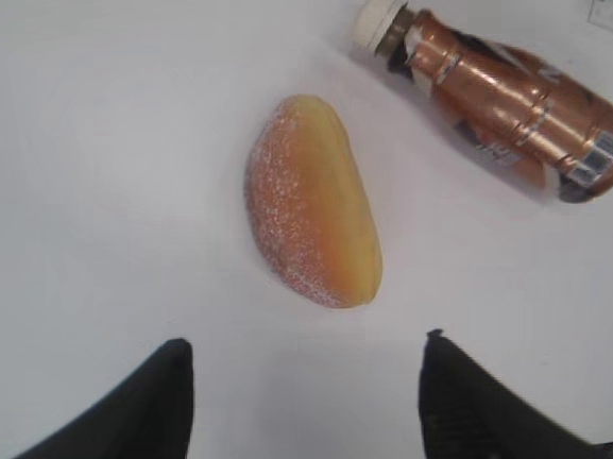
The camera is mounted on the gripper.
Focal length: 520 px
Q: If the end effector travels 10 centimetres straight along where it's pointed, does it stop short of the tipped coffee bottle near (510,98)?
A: yes
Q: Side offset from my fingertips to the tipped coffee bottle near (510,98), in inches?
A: 4.2 inches right
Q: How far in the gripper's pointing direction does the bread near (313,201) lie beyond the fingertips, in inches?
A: roughly 5.5 inches
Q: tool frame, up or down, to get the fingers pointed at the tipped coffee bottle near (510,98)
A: up
